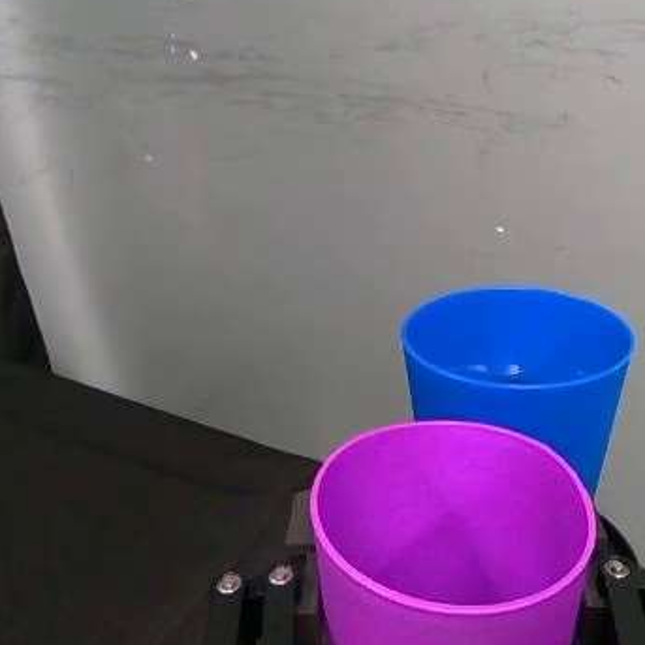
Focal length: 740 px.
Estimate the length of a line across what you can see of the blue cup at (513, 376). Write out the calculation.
Physical span ≈ 6.1 cm
Edge pixels: (400, 346), (620, 404)
Span in pixels = √((620 - 400)² + (404 - 346)²) = 228 px
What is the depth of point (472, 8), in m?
0.586
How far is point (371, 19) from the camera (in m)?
0.630
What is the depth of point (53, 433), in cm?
46.8
